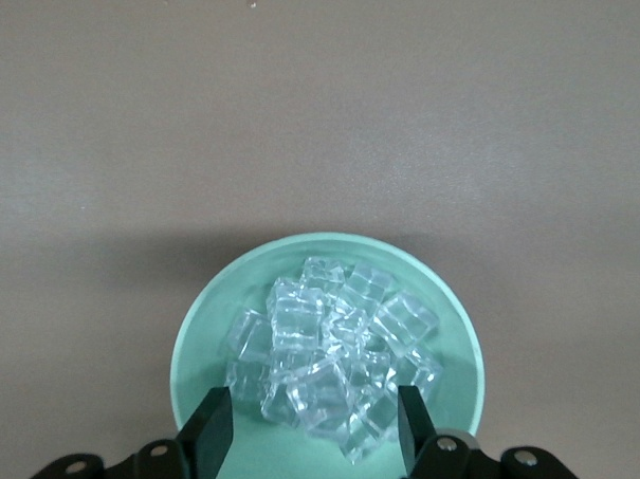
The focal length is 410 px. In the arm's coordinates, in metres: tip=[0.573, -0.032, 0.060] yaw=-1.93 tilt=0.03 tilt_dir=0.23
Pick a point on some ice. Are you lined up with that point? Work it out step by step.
Ice: pixel (328, 365)
Going straight down, the gripper lands at: (319, 368)
Error right in the picture: about 0.004 m
Error up in the picture: about 0.001 m
Picture right, in the arm's axes = (cos(yaw), sin(yaw)) = (cos(-1.93), sin(-1.93)) = (-0.352, -0.936)
Picture up, in the arm's axes = (-sin(yaw), cos(yaw)) = (0.936, -0.352)
Move = error right * picture right + error up * picture up = 0.004 * (-0.352, -0.936) + 0.001 * (0.936, -0.352) = (0.000, -0.004) m
Goal = tip + move = (0.573, -0.032) + (0.000, -0.004) = (0.573, -0.036) m
Distance to move = sqrt(0.000^2 + (-0.004)^2) = 0.004 m
Lined up (within 0.02 m)? 0.004 < 0.02, so yes
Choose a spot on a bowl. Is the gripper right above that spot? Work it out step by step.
Bowl: pixel (212, 317)
Going straight down, the gripper lands at: (319, 368)
Error right in the picture: about -0.049 m
Error up in the picture: about 0.029 m
Picture right, in the arm's axes = (cos(yaw), sin(yaw)) = (cos(-1.93), sin(-1.93)) = (-0.352, -0.936)
Picture up, in the arm's axes = (-sin(yaw), cos(yaw)) = (0.936, -0.352)
Move = error right * picture right + error up * picture up = -0.049 * (-0.352, -0.936) + 0.029 * (0.936, -0.352) = (0.044, 0.036) m
Goal = tip + move = (0.573, -0.032) + (0.044, 0.036) = (0.617, 0.004) m
Distance to move = sqrt(0.044^2 + 0.036^2) = 0.057 m
Lined up (within 0.02 m)? 0.057 >= 0.02, so no
